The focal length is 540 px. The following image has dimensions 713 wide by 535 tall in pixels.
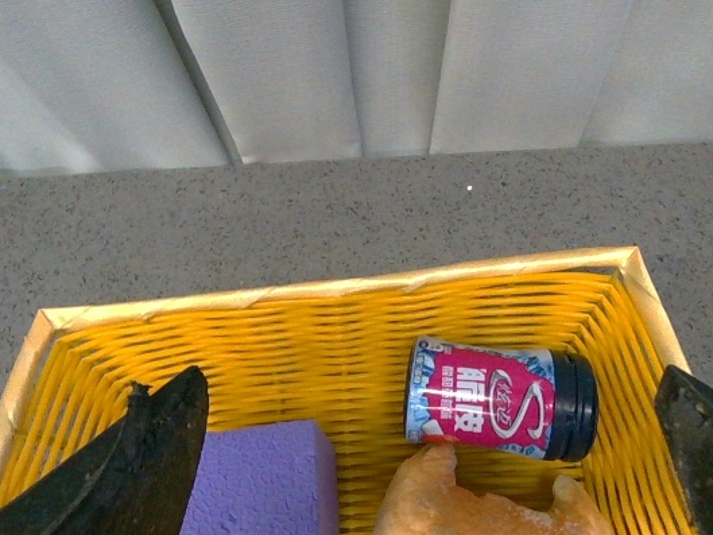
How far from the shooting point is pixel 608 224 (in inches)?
12.63

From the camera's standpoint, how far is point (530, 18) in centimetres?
26.0

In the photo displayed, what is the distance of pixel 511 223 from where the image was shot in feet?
1.071

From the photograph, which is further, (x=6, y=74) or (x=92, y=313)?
(x=6, y=74)

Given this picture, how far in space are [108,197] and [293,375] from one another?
7.44 inches

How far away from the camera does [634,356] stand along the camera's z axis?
0.225 m

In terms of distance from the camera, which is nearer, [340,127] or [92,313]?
[92,313]

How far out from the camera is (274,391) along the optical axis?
27.1 cm

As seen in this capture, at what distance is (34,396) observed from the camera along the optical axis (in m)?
0.235

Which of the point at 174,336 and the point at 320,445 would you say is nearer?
the point at 320,445

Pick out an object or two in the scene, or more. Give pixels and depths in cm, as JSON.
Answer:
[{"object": "yellow tray", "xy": [285, 348], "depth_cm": 26.2}]

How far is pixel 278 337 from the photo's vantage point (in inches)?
10.09

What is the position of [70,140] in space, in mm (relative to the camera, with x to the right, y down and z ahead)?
(-183, -81, 353)

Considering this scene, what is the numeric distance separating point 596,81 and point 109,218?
0.308 m

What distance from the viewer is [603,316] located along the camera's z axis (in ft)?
0.795

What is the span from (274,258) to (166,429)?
0.247 metres

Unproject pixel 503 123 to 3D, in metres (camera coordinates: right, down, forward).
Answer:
(0.091, -0.089, 0.331)

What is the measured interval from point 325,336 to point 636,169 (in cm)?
23.5
